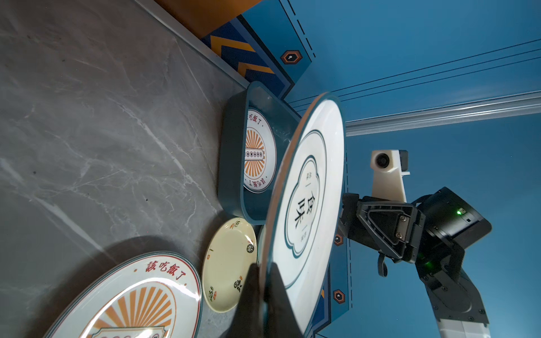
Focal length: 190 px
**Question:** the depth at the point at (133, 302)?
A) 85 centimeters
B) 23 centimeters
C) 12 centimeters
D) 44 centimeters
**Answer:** B

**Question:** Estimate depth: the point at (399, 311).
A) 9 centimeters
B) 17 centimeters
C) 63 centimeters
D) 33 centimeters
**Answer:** C

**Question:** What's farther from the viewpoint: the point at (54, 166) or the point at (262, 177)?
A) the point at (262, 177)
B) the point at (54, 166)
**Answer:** A

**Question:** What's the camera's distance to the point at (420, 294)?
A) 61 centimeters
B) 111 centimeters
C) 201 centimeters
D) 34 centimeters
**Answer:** A

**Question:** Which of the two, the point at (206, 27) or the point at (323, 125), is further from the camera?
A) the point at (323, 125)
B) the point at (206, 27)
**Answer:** B

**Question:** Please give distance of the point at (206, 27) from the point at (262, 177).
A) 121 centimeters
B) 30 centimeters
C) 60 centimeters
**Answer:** B

